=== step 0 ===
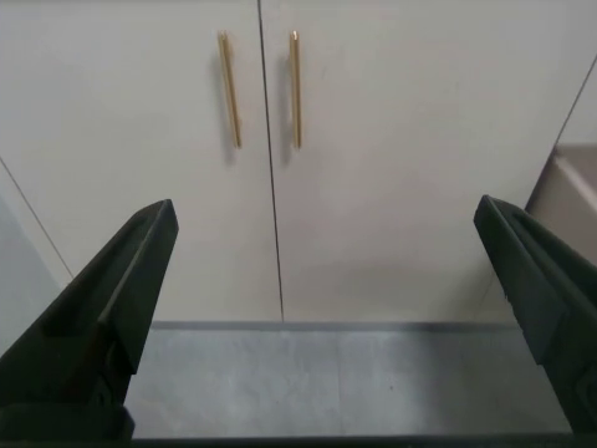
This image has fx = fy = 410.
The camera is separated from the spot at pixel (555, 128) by 54.4 centimetres.
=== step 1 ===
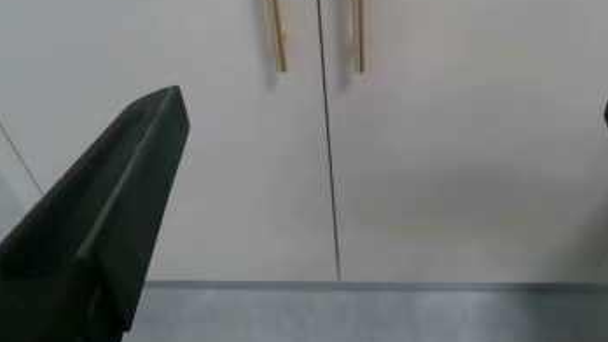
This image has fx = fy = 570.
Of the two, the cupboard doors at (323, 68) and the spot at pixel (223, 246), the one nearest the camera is the cupboard doors at (323, 68).
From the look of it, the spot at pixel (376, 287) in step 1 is 101.6 centimetres from the camera.
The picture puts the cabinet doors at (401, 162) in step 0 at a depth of 58.1 centimetres.
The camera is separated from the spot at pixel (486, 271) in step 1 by 87.3 centimetres.
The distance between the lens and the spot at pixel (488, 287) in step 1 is 99.5 centimetres.
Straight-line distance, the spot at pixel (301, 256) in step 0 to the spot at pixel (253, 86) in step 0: 32.0 centimetres.
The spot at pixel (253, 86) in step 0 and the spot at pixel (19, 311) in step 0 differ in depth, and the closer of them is the spot at pixel (253, 86) in step 0.
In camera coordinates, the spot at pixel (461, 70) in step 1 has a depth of 58.6 centimetres.
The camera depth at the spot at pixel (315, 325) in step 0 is 94.7 centimetres.
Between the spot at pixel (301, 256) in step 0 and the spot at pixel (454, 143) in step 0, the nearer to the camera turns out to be the spot at pixel (454, 143) in step 0.
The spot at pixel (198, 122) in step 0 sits 54.0 centimetres from the camera.
